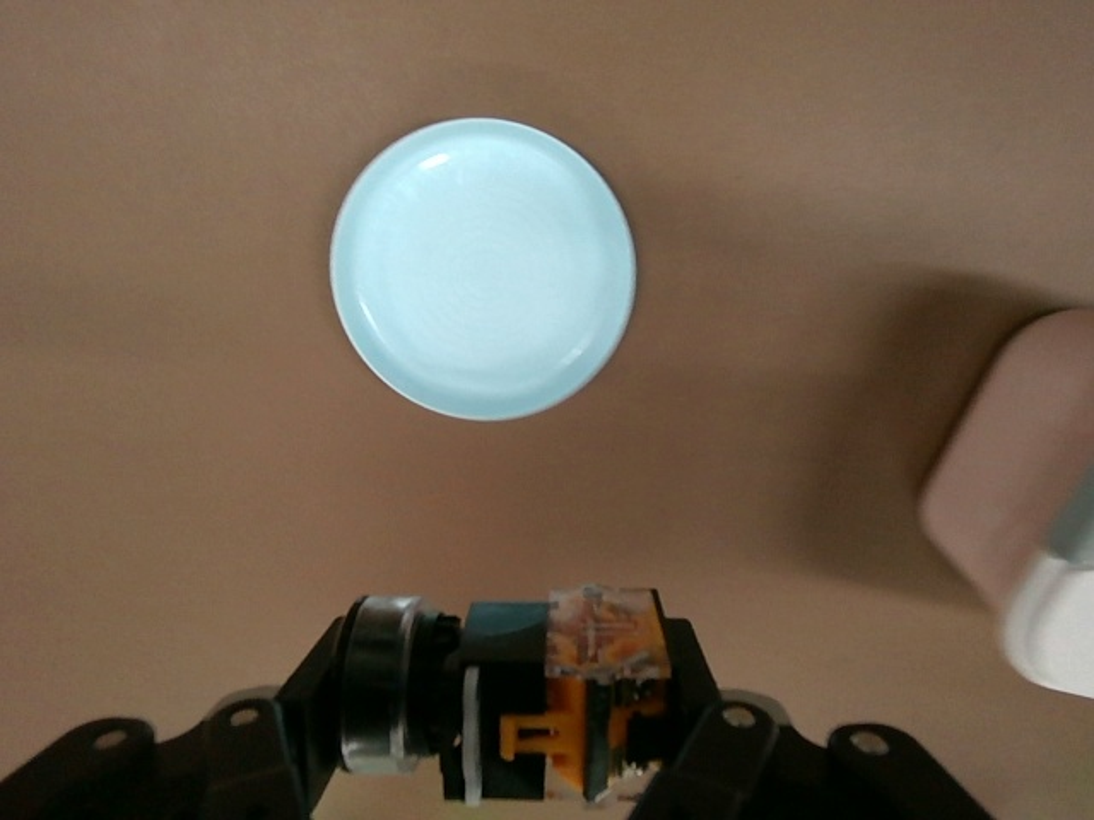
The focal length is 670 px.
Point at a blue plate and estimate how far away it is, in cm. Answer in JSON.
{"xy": [482, 263], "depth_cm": 41.6}
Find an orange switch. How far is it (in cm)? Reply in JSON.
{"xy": [573, 689], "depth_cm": 11.9}
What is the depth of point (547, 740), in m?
0.121
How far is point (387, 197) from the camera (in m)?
0.394
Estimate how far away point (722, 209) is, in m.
0.420
